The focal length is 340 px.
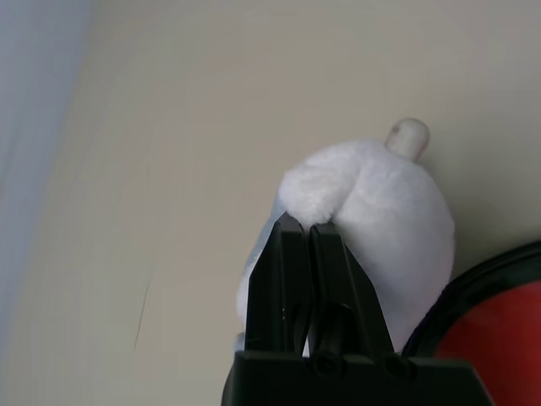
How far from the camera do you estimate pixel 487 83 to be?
0.174 m

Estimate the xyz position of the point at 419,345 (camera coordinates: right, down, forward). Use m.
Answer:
(0.073, 0.069, 0.162)

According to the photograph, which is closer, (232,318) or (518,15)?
(518,15)

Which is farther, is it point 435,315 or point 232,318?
point 232,318

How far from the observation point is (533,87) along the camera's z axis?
15.9 centimetres

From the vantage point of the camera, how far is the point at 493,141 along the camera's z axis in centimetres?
16.6

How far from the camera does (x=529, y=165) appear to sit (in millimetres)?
154

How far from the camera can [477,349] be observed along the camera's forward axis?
0.147 metres

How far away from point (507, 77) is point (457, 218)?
0.076 meters

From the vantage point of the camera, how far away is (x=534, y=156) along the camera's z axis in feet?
0.504

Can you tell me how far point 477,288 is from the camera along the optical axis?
0.152 metres

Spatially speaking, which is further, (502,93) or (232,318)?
(232,318)

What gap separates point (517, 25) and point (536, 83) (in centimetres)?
3.5

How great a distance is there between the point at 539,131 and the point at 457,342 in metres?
0.106

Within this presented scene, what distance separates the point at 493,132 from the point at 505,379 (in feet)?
0.374

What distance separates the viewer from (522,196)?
0.154 meters

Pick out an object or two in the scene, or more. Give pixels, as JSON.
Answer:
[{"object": "white pom-pom", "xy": [380, 220]}]

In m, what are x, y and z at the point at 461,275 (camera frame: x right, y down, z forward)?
(0.093, 0.034, 0.161)
